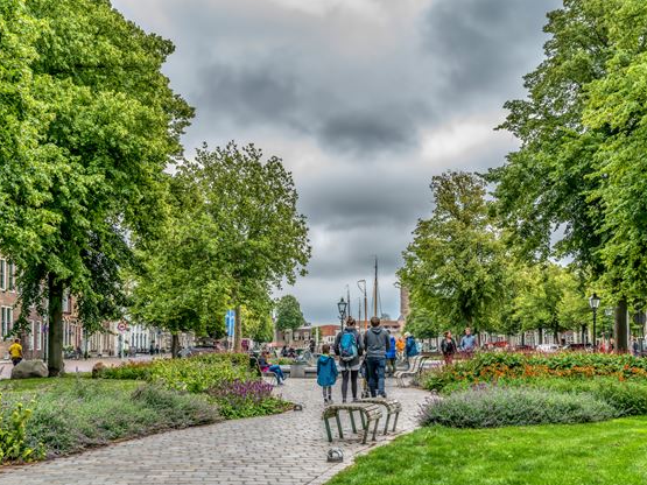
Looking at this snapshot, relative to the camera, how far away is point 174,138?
3571cm

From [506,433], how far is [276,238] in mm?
32846

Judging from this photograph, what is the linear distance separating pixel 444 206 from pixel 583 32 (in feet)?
64.7

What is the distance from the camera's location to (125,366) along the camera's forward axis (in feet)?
93.7

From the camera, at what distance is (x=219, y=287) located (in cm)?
3855

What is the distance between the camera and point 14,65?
1649 cm

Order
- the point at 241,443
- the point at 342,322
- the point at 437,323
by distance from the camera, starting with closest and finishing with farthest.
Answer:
the point at 241,443 < the point at 342,322 < the point at 437,323

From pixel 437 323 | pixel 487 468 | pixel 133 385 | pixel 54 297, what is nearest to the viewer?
pixel 487 468

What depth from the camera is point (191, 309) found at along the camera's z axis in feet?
130

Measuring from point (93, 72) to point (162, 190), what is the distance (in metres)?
4.53

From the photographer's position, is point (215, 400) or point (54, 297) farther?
point (54, 297)

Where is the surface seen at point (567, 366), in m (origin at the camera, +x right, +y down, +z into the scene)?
(6.13, 3.12, 19.11)

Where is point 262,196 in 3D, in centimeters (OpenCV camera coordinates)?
(-355, -270, 4462)

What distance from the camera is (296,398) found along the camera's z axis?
72.7 ft

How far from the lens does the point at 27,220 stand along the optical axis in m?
17.2

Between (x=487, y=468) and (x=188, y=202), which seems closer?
(x=487, y=468)

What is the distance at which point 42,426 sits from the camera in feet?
37.0

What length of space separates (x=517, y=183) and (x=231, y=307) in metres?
16.5

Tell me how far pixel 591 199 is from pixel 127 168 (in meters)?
16.4

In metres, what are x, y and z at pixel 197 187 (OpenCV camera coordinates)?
(-7.16, -3.15, 43.40)

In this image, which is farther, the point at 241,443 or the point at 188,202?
the point at 188,202

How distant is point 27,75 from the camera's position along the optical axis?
1693 cm

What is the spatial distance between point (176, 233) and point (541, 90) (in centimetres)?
1935
